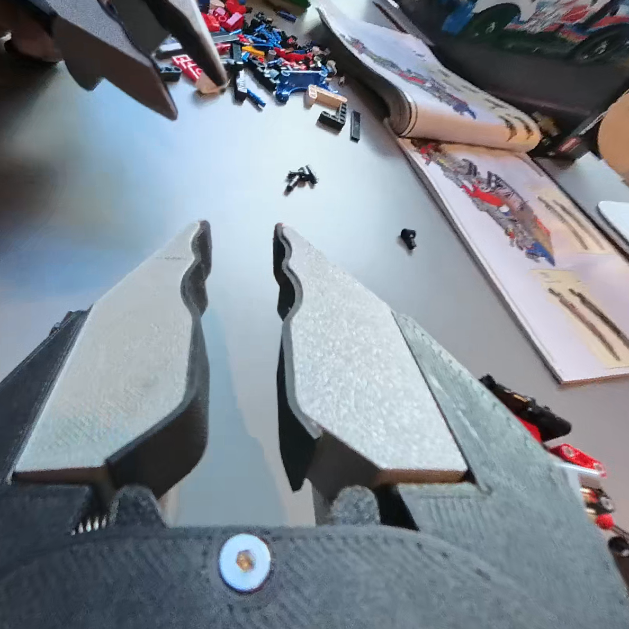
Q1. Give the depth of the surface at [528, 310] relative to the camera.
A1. Approximately 32.9 cm.

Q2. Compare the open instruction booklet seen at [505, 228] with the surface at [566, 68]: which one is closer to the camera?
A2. The open instruction booklet seen at [505, 228], I think.

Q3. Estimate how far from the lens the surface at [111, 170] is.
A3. The depth is 22.5 cm.

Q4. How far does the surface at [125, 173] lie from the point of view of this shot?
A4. 22.9 cm.

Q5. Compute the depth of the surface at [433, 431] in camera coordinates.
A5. Depth: 7.6 cm.

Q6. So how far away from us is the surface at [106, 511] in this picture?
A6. The depth is 6.3 cm.

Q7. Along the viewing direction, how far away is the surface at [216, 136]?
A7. Roughly 28.7 cm from the viewpoint.

